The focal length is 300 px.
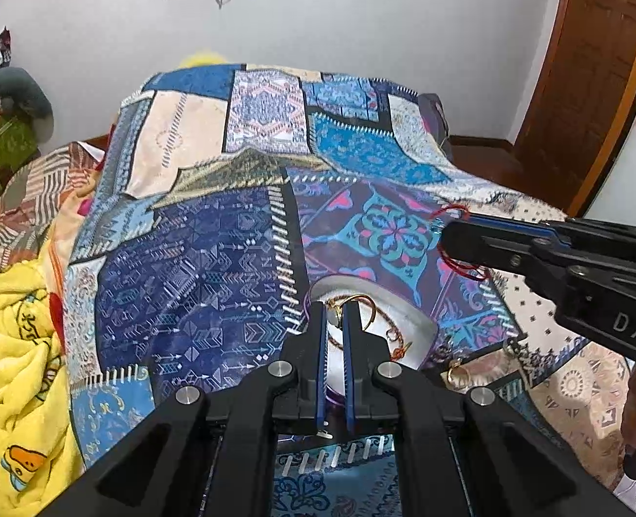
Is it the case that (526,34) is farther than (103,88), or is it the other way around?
(526,34)

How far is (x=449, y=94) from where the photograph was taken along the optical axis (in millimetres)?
1507

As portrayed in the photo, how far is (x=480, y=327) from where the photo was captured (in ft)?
0.81

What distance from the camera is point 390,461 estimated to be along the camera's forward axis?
0.15 meters

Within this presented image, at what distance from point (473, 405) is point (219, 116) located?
0.64 meters

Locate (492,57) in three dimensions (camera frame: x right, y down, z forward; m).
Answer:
(1.078, -1.245, 1.322)

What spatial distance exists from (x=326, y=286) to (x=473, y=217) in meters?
0.12

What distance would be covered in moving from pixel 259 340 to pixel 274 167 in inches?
8.83

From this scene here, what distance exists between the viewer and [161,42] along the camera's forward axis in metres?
0.94

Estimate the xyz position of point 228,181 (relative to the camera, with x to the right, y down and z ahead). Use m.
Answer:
(-0.108, -0.091, 0.341)

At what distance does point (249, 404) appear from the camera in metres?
0.07

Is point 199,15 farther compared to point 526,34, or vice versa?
point 526,34

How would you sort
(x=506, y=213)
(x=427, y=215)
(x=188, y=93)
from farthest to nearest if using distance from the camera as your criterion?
(x=188, y=93) → (x=506, y=213) → (x=427, y=215)

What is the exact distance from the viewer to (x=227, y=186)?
31.5cm

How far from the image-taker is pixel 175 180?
0.42 meters

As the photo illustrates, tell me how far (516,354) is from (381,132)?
0.58 meters

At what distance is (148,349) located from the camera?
20.0cm

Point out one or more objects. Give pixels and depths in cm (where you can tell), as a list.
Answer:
- yellow blanket (14, 360)
- white round jewelry dish (404, 312): 22.2 cm
- wooden door (594, 68)
- thin gold bangle (374, 308)
